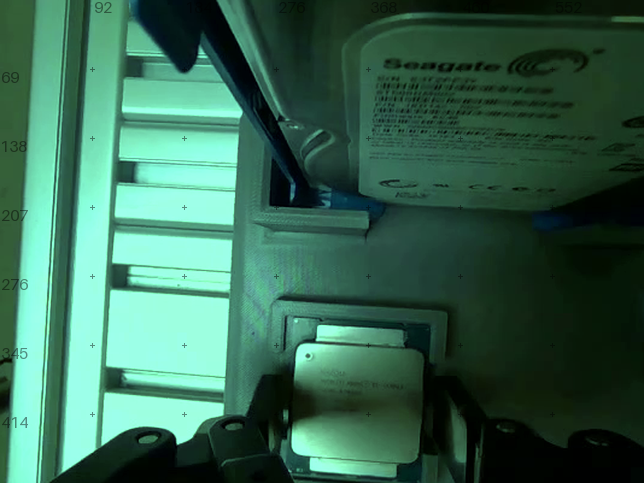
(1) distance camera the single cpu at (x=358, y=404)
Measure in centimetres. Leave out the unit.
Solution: 15.0
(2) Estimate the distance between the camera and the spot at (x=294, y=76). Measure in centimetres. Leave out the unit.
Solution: 6.2
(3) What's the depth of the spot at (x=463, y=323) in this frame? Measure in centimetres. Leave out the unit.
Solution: 16.3
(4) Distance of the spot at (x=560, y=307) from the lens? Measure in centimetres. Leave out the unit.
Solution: 16.0
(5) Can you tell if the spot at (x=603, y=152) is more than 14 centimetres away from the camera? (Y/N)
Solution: N
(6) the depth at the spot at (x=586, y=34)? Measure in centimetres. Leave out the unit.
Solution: 4.6
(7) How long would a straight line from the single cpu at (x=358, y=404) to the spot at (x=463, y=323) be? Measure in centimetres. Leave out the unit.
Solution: 4.6
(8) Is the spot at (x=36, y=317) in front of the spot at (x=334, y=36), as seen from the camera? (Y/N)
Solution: N
